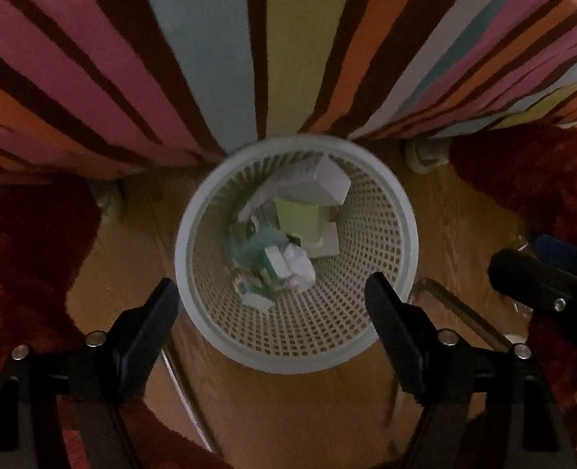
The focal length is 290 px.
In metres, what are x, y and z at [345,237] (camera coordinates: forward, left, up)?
(0.423, -0.085, -0.005)

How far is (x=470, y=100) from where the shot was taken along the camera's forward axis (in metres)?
0.176

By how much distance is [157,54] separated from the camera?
0.277 feet

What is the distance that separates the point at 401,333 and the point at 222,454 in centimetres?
76.3

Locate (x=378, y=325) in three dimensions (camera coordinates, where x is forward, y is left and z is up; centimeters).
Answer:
(10.3, -3.5, -3.5)

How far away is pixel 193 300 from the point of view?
0.260m

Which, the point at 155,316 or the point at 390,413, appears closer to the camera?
the point at 155,316

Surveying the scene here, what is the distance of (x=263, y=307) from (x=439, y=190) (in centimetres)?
44.1

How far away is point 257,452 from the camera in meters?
0.589

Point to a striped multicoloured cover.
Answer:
(224,20)

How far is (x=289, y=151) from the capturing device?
0.262m

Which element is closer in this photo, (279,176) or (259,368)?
(259,368)

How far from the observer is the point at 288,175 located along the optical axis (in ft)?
1.034

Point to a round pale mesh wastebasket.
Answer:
(384, 275)

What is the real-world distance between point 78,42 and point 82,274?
0.547 metres

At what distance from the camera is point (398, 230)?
0.301 meters

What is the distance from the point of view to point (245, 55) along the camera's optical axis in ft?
0.333

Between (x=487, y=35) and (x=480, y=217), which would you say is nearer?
(x=487, y=35)

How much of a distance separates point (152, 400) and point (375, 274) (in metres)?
0.644
